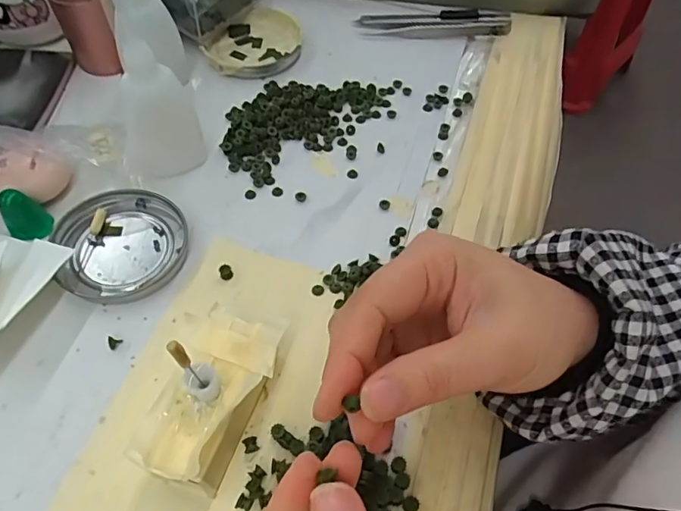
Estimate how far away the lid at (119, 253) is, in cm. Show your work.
Edges: (50, 240), (188, 240)
True span ~ 8.4 cm
Apparent span = 188 - 50 = 138 px
Focal length ~ 500 px
Depth = focal length * true span / apparent span = 500 * 8.4 / 138 = 30.4 cm
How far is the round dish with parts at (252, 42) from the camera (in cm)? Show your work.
Edges: (202, 48), (302, 47)
True span ~ 8.0 cm
Apparent span = sqrt((302 - 202)**2 + (48 - 47)**2) = 100 px
Depth = focal length * true span / apparent span = 500 * 8.0 / 100 = 40.0 cm
